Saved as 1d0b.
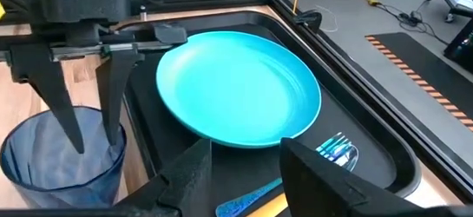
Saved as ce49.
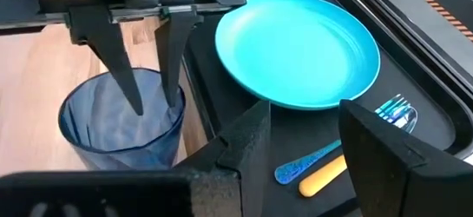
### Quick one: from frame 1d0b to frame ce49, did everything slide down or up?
up

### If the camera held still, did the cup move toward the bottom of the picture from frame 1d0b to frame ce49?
no

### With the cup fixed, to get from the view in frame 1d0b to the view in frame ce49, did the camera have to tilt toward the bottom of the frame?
yes

